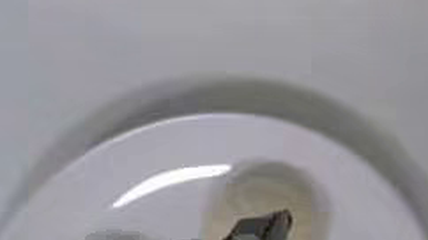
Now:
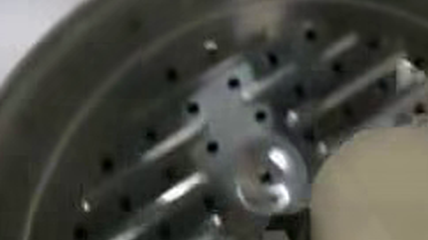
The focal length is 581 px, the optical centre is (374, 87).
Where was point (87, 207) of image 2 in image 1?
out of view
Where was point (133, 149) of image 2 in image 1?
out of view
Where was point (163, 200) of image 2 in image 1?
out of view
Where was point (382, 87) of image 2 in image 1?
out of view
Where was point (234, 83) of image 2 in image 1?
out of view
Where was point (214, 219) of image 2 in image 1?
out of view
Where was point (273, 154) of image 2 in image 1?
out of view
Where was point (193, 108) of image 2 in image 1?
out of view
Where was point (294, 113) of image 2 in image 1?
out of view
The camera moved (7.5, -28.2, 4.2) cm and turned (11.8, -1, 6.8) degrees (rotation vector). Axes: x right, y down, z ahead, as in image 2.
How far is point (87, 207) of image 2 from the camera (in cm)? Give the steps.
In image 1: out of view, so can't triangulate
Depth by eye ≈ 28.9 cm
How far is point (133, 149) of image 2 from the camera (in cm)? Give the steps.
In image 1: out of view, so can't triangulate
Depth by eye ≈ 29.9 cm
